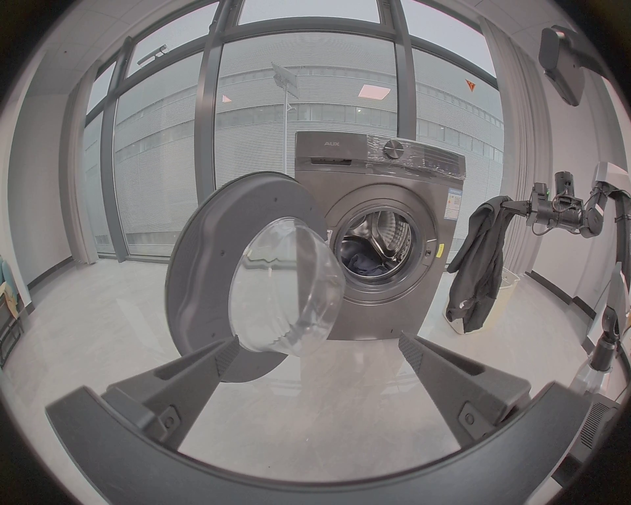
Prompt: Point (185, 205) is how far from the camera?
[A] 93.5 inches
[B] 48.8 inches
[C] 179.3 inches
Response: B

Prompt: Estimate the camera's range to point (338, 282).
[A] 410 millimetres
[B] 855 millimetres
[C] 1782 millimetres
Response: A

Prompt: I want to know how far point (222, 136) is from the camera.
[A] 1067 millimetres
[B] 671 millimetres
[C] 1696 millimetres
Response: A

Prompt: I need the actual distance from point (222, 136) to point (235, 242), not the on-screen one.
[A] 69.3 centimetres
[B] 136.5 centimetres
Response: B

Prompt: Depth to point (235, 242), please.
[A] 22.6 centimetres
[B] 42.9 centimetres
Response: A

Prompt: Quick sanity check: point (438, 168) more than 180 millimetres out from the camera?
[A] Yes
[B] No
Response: A

